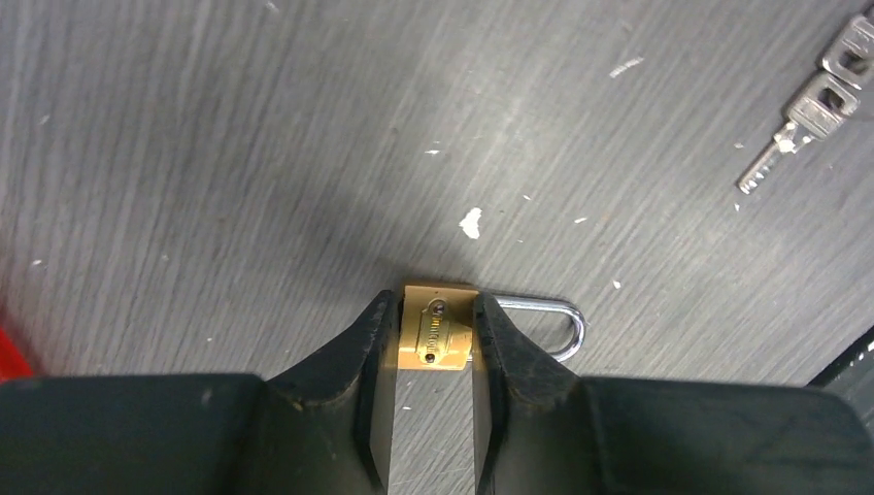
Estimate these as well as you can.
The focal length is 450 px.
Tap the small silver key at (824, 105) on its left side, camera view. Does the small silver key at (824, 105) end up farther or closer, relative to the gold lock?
farther
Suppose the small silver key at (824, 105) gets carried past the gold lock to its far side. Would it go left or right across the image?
left
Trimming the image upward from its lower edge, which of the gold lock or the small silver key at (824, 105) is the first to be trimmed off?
the gold lock
